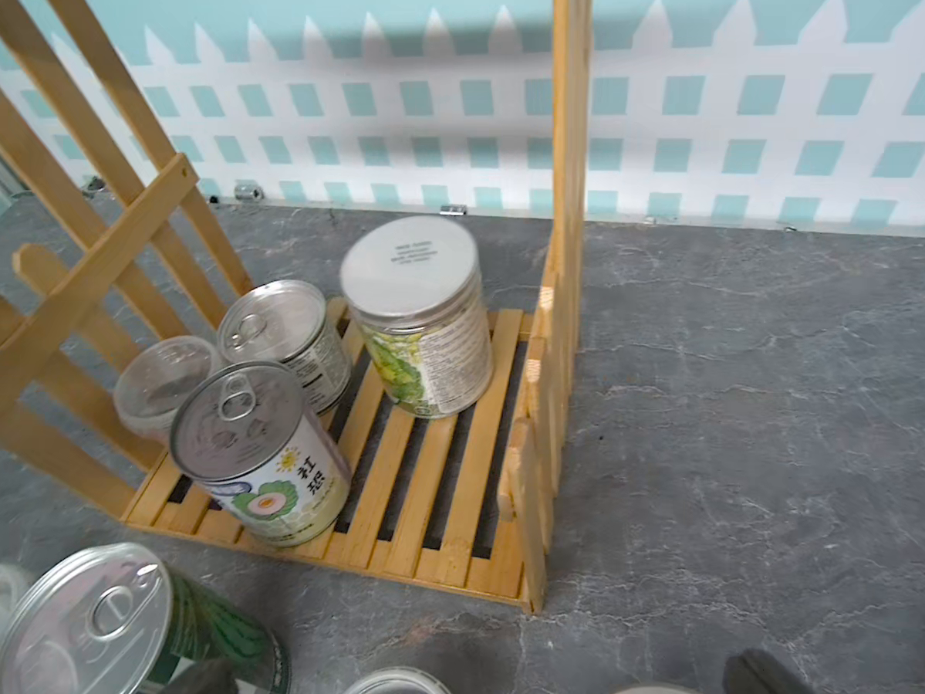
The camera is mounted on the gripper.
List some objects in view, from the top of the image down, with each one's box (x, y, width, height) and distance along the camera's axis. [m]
white lidded can: [340, 216, 154, 202]; 0.305 m
silver tin can: [218, 279, 134, 134]; 0.361 m
clear plastic container: [113, 336, 112, 106]; 0.337 m
silver tin can: [170, 362, 181, 185]; 0.281 m

